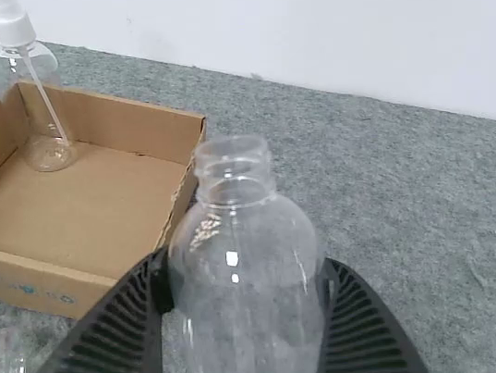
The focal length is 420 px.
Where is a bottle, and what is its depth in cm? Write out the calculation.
Position in the image: (246, 261)
Edges: (169, 267), (321, 267)
Size in the image = 321 - 169 = 152 px
Actual size ≈ 4.3 cm
Depth = focal length * actual size / size in the image = 420 * 4.3 / 152 = 11.9 cm
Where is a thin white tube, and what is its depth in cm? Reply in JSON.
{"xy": [24, 53], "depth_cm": 27.3}
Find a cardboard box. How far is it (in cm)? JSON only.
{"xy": [42, 241], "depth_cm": 29.0}
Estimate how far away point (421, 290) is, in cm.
30.7
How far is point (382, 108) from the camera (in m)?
0.466
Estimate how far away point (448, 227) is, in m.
0.355
